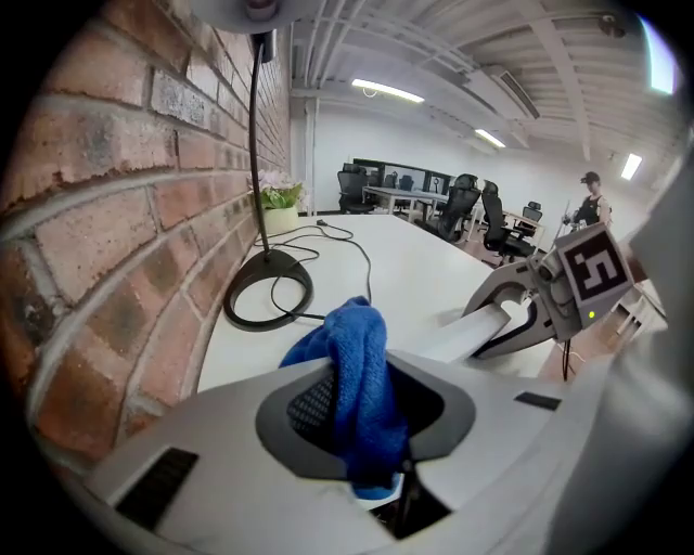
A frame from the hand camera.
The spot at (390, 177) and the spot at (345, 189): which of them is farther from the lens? spot at (390, 177)
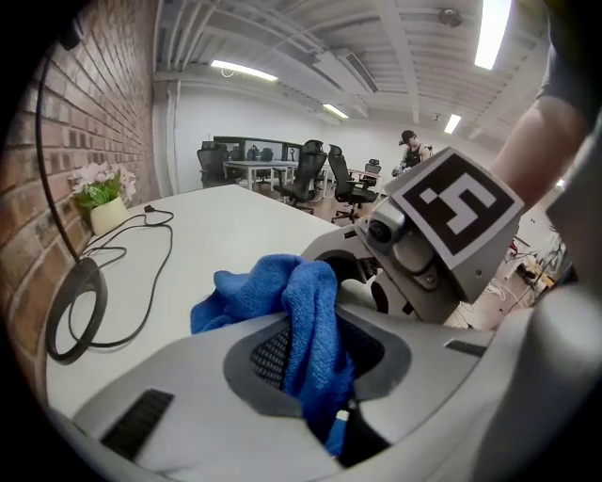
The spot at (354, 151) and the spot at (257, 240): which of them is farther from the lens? spot at (354, 151)
